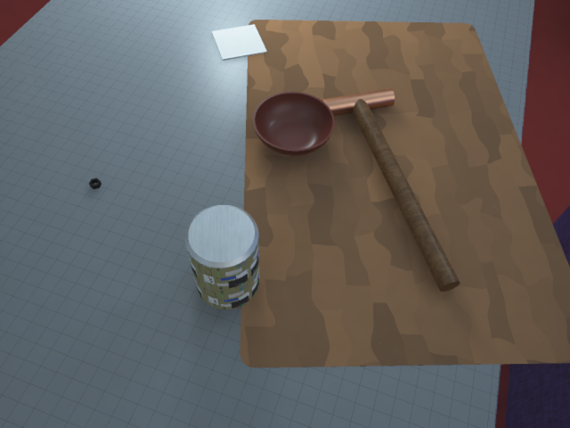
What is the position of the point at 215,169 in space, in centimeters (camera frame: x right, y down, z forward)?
(-9.5, -6.1, 66.7)

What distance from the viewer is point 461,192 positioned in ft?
2.17

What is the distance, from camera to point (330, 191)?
65.3cm

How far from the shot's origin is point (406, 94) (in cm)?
76.6

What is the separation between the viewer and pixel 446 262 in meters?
0.57

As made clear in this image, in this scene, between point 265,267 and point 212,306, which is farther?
point 265,267

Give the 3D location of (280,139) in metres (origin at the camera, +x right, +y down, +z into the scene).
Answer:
(-0.006, -0.107, 0.697)

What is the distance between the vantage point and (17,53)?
30.94 inches

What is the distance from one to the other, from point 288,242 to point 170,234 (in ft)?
0.48

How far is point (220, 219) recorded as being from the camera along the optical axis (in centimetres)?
49.0

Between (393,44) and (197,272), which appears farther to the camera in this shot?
(393,44)

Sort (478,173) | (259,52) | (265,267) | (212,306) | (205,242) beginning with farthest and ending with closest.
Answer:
(259,52) > (478,173) > (265,267) > (212,306) > (205,242)

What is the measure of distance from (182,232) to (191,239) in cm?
13.8

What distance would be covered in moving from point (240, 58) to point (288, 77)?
8.9cm

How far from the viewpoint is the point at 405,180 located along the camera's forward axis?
0.64 m

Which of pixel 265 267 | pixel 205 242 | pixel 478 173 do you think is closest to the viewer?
pixel 205 242

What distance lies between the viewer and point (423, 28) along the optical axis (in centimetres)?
86.4

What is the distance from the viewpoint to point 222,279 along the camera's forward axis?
19.08 inches

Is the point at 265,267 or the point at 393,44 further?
the point at 393,44

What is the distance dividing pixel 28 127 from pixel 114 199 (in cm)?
19.2

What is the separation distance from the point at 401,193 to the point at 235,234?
0.823 feet

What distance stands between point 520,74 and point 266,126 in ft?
1.45

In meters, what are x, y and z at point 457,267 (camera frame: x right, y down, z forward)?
(0.212, 0.065, 0.596)
